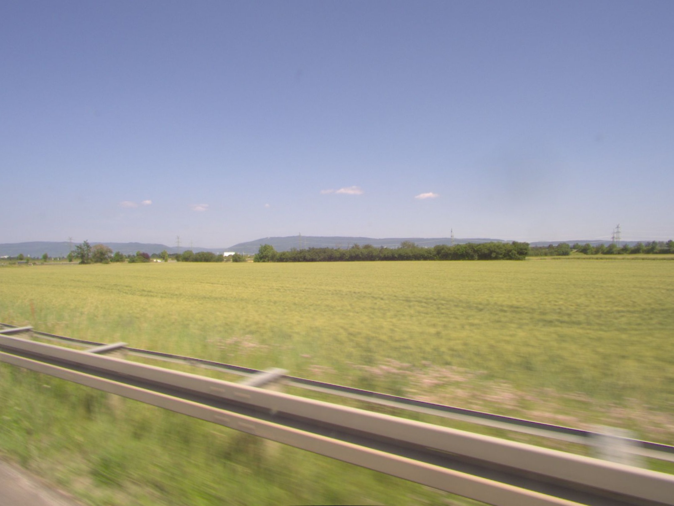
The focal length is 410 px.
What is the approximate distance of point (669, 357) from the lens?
25.9 ft

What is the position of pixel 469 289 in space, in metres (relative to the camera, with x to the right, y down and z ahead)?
(9.29, 2.46, 28.98)

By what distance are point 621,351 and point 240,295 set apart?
2081cm

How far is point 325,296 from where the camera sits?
24083 mm

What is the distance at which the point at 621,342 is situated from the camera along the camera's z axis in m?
10.7

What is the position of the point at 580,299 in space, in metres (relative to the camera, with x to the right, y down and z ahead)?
(13.33, 2.45, 22.62)

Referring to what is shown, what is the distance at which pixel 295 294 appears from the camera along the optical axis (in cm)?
2585

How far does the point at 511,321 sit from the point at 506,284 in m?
19.9

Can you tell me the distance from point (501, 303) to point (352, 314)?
9.44 m

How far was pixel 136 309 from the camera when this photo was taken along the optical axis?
15.8 meters

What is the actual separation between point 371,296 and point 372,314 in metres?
8.03

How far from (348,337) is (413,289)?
63.7 feet

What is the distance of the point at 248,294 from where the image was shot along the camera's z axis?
25.7 metres

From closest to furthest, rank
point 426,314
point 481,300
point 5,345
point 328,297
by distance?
point 5,345, point 426,314, point 481,300, point 328,297

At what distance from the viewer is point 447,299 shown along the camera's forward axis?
2238 centimetres

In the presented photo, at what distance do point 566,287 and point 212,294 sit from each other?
25.5 m

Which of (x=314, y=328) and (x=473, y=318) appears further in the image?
(x=473, y=318)

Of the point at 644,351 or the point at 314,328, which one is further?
the point at 314,328

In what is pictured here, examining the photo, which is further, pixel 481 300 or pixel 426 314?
pixel 481 300

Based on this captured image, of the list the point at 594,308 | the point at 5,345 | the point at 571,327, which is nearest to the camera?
the point at 5,345

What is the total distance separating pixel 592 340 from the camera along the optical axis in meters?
10.8

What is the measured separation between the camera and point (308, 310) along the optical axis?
57.6 feet

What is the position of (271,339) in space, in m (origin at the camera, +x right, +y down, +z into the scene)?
(-1.58, 1.98, 9.86)
